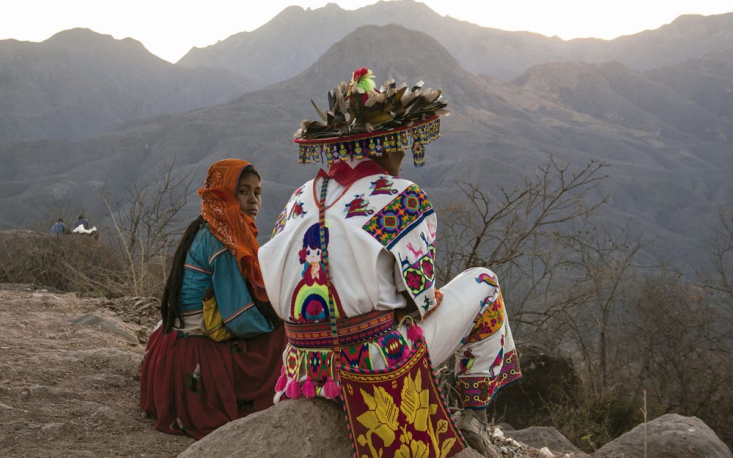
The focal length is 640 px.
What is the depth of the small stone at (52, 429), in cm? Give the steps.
Edges: (40, 428), (62, 429)
True size: about 9.4 cm
Apparent size = sqrt((62 - 40)^2 + (429 - 428)^2) = 22 px
Distance = focal length * true size / apparent size = 640 * 9.4 / 22 = 273.5 cm
